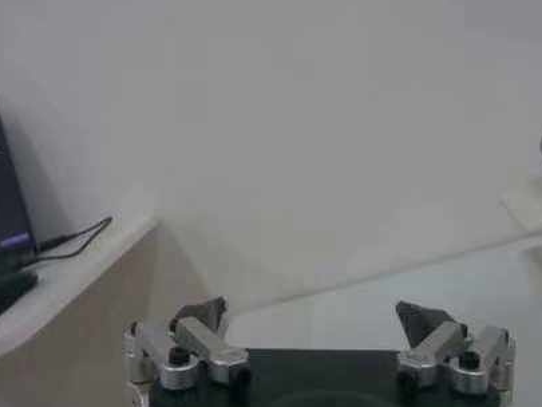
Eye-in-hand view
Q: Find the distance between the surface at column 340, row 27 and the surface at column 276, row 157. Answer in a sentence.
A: I get 8.0 inches.
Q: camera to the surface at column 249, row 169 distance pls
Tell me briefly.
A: Estimated at 26.6 inches.
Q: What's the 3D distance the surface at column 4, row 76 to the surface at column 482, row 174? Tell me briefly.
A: About 29.1 inches apart.
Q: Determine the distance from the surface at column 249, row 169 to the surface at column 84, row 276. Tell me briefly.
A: Close to 10.8 inches.
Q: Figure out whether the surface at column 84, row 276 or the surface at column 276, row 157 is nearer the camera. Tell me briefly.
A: Closer: the surface at column 84, row 276
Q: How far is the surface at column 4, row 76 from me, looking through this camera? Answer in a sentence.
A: It's about 27.4 inches away.
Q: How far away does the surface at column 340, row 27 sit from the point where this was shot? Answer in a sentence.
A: The surface at column 340, row 27 sits about 23.6 inches away.
